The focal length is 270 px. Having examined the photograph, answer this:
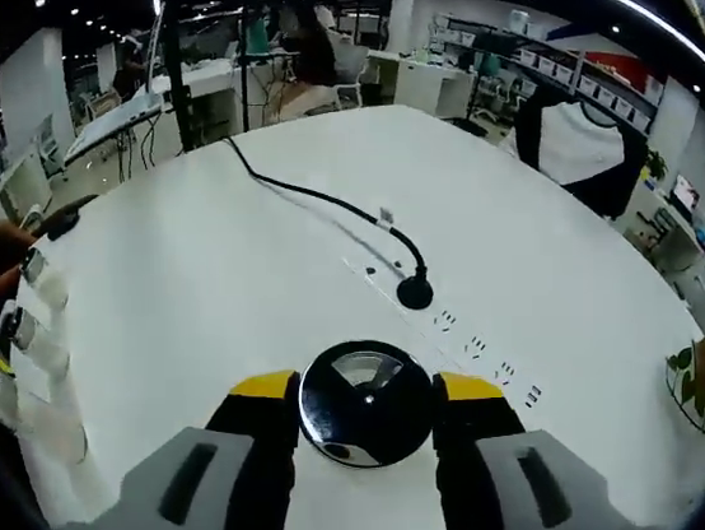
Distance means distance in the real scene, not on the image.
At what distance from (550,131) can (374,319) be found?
0.809m

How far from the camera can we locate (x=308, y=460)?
0.532 ft

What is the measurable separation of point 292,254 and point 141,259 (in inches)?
8.32

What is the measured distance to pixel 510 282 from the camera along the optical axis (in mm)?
296

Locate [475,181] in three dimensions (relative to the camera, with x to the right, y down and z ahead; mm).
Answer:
(236, -160, 461)

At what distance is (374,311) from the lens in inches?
10.21

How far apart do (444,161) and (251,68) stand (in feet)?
5.632

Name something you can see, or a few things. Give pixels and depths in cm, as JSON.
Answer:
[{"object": "round puck", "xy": [414, 291], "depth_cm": 25.8}]

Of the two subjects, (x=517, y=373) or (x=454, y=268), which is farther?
(x=454, y=268)

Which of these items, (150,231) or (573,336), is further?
(150,231)

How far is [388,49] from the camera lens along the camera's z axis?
4125mm

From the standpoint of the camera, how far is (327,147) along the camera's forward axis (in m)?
0.500

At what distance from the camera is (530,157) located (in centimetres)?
64.9

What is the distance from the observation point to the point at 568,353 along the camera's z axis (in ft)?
0.742

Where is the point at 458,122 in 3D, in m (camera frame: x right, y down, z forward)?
(1.404, -1.890, 3.014)

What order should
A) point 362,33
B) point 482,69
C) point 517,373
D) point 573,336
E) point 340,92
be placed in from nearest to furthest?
point 517,373 < point 573,336 < point 340,92 < point 482,69 < point 362,33

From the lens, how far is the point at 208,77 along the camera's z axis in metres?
1.332

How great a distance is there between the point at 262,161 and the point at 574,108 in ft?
2.913
